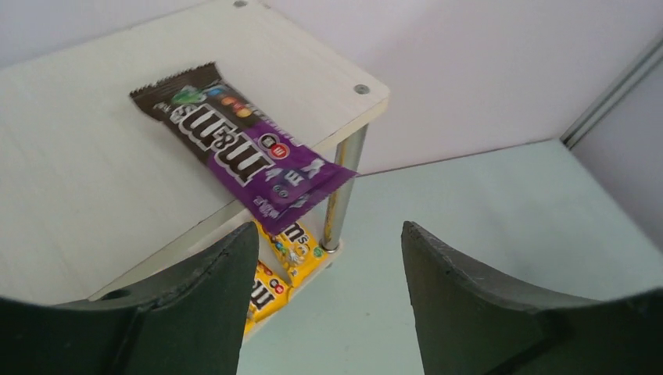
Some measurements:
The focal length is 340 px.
If you ran a tape measure from the lens to each object, which of the silver leg seen at (349, 148) or the yellow packet seen at (300, 254) would give the smaller reading?

the silver leg

For which would a laser rangefinder at the camera measure a longer light flight time: the silver leg seen at (349, 148) or the yellow packet seen at (300, 254)?

the yellow packet

Measuring distance in pixels from the image's bottom edge, which of the silver leg seen at (349, 148) or the yellow packet seen at (300, 254) is closer?

the yellow packet

